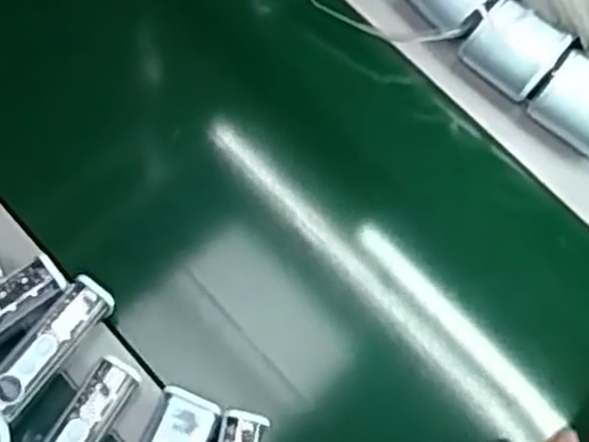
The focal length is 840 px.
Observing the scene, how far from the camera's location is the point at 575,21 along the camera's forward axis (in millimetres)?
607

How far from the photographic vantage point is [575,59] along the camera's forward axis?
2.005ft

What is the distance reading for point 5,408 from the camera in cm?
48.6

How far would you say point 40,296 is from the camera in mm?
525

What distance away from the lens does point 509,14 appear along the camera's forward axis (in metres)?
0.605

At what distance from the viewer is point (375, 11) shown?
25.52 inches

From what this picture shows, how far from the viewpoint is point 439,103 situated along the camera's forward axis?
70.6 cm

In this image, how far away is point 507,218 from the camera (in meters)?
0.756

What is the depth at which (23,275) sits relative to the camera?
1.709 feet
